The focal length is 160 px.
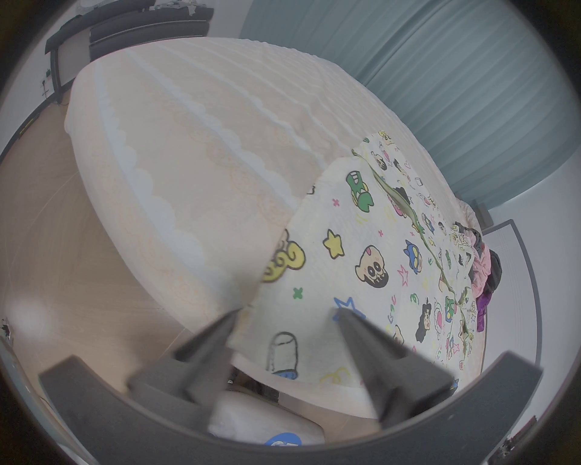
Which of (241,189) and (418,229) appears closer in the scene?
(241,189)

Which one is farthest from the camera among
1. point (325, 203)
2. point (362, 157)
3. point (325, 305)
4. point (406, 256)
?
point (362, 157)

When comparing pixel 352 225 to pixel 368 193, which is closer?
pixel 352 225

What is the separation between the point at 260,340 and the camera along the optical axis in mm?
76

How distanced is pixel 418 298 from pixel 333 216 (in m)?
0.16

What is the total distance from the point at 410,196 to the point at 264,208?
289 millimetres

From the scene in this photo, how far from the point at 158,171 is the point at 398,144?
0.58 meters

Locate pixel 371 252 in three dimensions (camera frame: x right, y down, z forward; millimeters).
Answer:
(75, 18, 133)

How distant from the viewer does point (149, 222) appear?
0.07 meters

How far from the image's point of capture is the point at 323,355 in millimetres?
85

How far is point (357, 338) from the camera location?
0.07 m

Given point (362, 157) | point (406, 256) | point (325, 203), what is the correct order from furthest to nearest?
point (362, 157) → point (406, 256) → point (325, 203)

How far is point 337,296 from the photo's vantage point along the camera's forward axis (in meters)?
0.10

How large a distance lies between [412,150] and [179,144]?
771 millimetres

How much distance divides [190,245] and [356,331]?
0.11 meters

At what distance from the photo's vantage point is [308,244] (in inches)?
4.19

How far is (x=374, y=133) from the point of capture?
306mm

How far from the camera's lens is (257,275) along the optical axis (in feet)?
0.29

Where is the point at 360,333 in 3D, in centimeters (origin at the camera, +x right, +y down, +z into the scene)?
(3.9, 5.6, 7.3)

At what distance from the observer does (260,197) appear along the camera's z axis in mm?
109

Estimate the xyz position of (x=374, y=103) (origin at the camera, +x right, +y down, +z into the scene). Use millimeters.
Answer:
(401, -605, 550)

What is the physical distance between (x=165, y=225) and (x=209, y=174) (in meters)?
0.04

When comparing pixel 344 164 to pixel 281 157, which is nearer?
pixel 281 157
